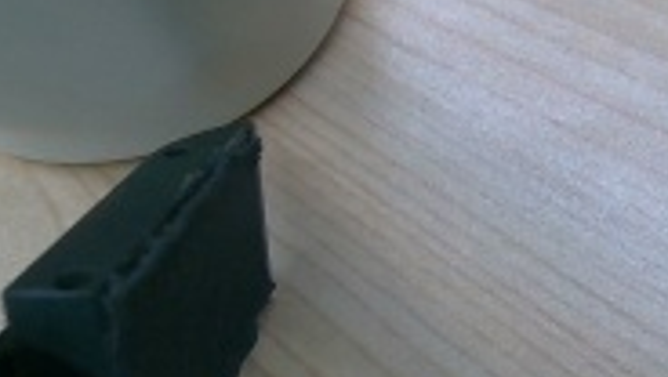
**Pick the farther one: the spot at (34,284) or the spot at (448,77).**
The spot at (448,77) is further away.

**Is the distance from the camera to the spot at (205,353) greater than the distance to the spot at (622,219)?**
no

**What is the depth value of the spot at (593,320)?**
About 3.8in.

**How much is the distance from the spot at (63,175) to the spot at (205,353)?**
Around 2.0in, point to point.

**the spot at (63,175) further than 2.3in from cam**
yes

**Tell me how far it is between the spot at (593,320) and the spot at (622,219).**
Roughly 0.6in.

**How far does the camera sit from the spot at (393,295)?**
The camera is 4.1in from the spot at (393,295).

